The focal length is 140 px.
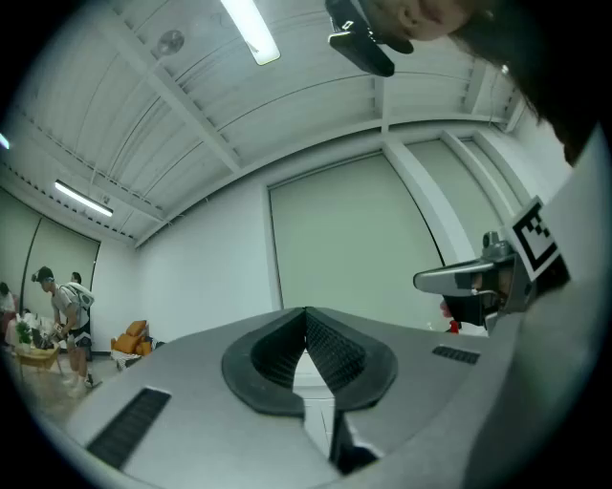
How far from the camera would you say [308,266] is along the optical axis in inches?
53.59

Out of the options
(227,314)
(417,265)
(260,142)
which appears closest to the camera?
(417,265)

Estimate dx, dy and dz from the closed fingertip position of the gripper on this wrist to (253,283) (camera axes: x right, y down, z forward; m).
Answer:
(-0.478, 0.342, 1.163)

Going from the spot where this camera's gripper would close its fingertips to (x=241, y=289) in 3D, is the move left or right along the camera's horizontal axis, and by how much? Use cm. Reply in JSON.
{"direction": "left", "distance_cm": 61.8}

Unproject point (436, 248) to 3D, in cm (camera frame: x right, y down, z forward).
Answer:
(124.6, 7.5, 107.6)

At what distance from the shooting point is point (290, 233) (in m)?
1.55

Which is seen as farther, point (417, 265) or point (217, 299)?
point (217, 299)

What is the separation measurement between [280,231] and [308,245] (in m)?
0.37

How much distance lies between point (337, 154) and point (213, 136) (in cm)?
143.3

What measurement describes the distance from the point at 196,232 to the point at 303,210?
1619mm

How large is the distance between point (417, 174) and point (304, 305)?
5.683ft

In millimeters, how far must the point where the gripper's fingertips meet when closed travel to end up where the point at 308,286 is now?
1243

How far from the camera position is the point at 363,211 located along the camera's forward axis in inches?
55.16

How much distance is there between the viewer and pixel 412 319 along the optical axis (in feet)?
3.12

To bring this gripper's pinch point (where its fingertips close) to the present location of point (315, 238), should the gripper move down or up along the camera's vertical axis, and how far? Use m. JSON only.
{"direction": "up", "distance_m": 0.080}

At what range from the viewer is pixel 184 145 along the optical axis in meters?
1.25

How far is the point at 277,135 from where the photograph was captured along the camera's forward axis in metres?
1.51

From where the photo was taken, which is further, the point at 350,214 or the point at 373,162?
the point at 373,162

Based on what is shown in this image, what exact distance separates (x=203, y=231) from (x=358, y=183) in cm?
212.8

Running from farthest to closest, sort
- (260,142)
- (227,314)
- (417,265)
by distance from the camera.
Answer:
1. (260,142)
2. (227,314)
3. (417,265)

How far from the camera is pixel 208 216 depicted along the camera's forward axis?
1862mm

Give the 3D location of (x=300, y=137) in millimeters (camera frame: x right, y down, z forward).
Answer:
(-44, -1310, 1580)

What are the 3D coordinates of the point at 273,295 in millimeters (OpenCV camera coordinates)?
(-280, 492, 1228)

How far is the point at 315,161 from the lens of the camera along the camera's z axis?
1663 mm

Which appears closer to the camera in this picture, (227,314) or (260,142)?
(227,314)

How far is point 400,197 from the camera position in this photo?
1343mm

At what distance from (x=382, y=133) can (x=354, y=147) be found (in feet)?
1.53
